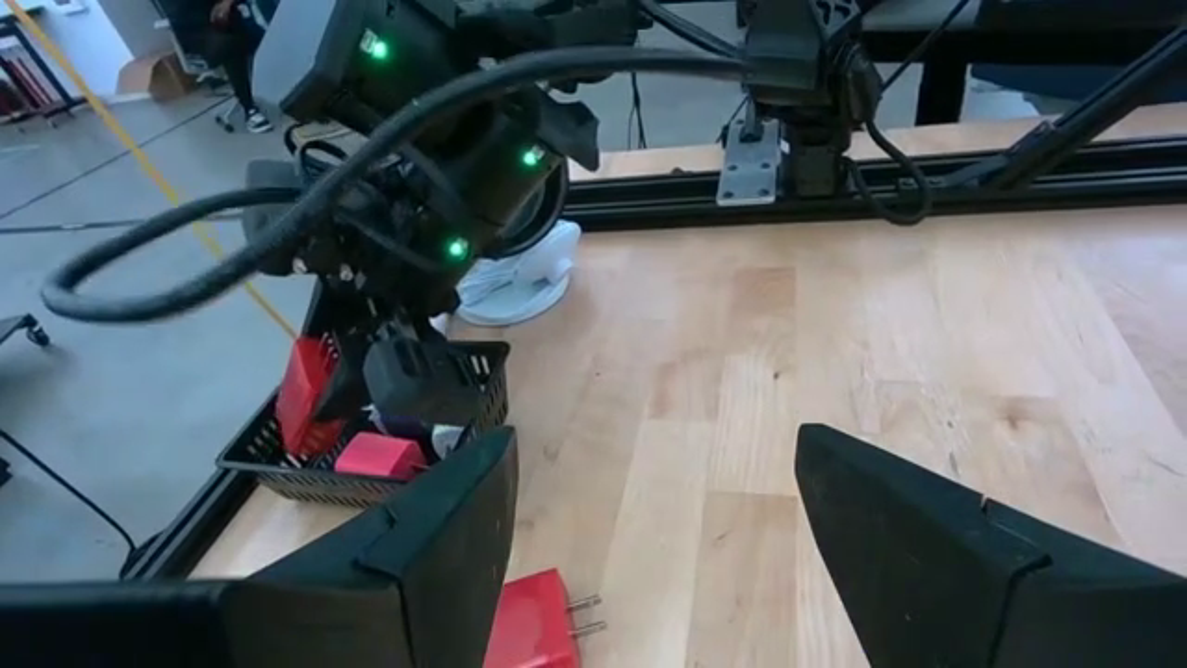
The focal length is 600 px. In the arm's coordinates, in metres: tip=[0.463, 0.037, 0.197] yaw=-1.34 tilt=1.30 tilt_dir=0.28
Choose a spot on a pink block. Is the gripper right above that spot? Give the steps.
Pink block: at (381, 455)
Where the gripper would land: below the image
Error right in the image ~ -0.167 m
Error up in the image ~ 0.167 m
Image right, in the arm's axes = (cos(yaw), sin(yaw)) = (cos(-1.34), sin(-1.34)) = (0.229, -0.973)
Image up, in the arm's axes = (-sin(yaw), cos(yaw)) = (0.973, 0.229)
Move = error right * image right + error up * image up = -0.167 * (0.229, -0.973) + 0.167 * (0.973, 0.229) = (0.124, 0.201) m
New position = tip + move = (0.463, 0.037) + (0.124, 0.201) = (0.587, 0.238) m
Length of the move = sqrt(0.124**2 + 0.201**2) = 0.236 m
Lined up (within 0.02 m)? 0.236 >= 0.02, so no
